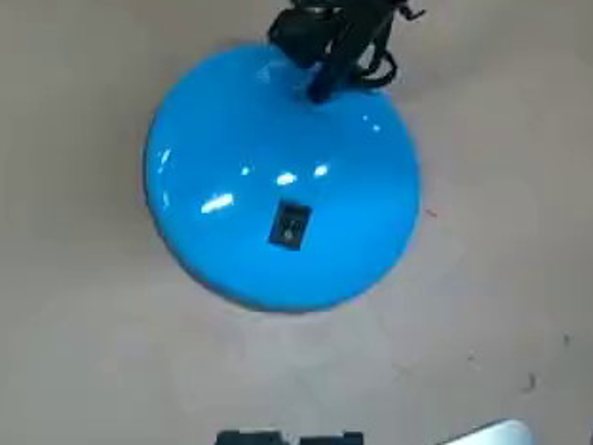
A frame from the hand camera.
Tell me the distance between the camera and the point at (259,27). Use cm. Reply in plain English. Roughly 39.3 centimeters from the viewpoint.
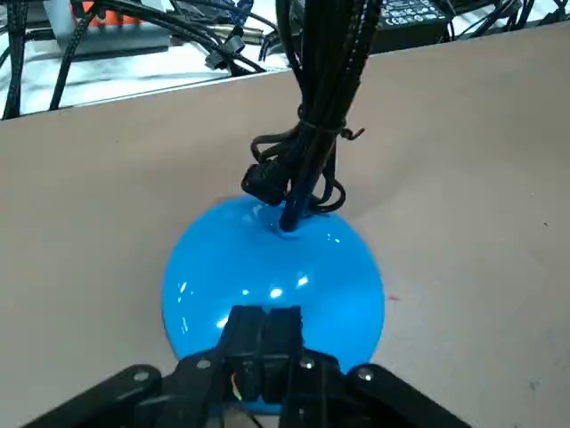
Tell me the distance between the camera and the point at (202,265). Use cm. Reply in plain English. Roughly 21.3 centimeters from the viewpoint.
